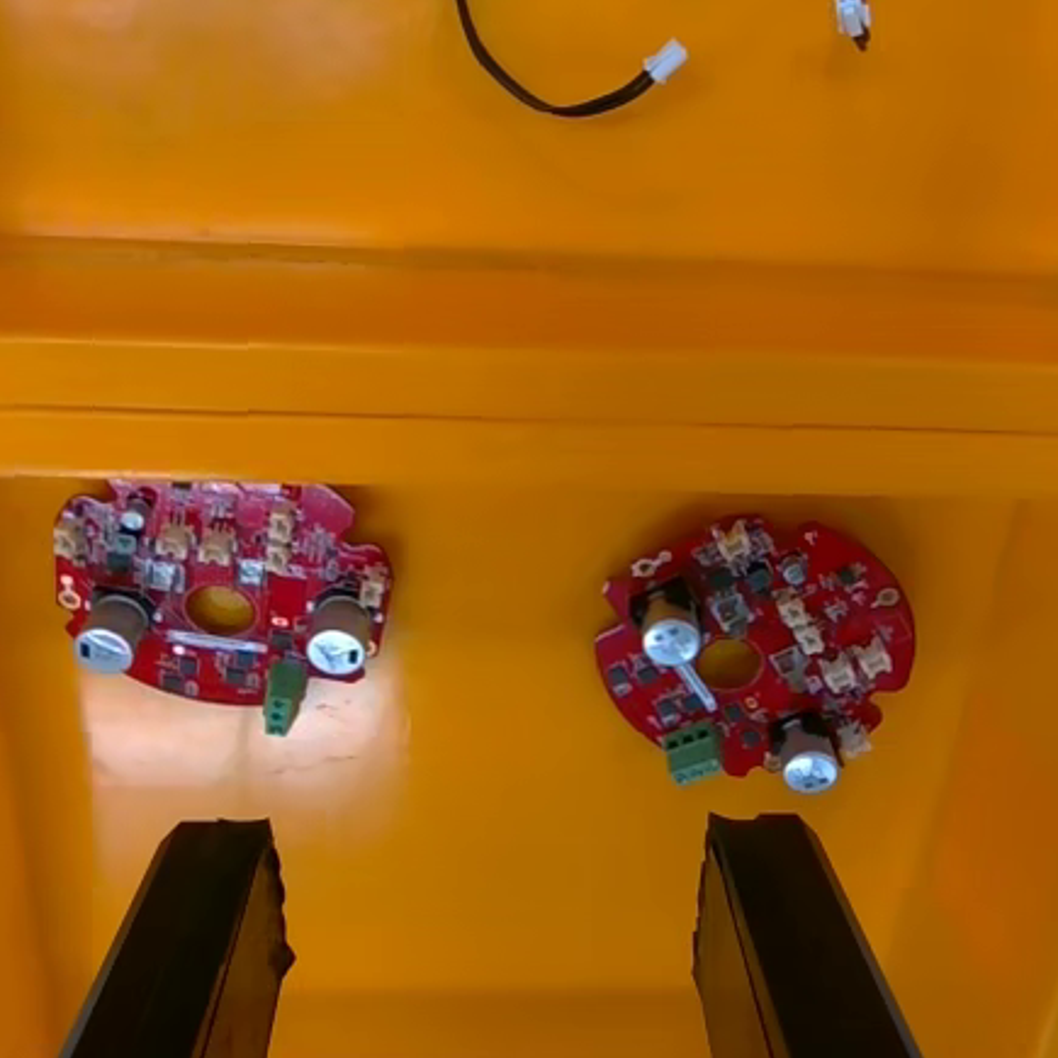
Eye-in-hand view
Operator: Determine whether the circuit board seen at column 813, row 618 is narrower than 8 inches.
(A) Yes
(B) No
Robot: (A) Yes
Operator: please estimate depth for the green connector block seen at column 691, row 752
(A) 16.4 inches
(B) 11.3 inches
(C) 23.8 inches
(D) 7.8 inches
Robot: (B) 11.3 inches
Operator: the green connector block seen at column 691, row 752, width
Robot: 0.7 inches.
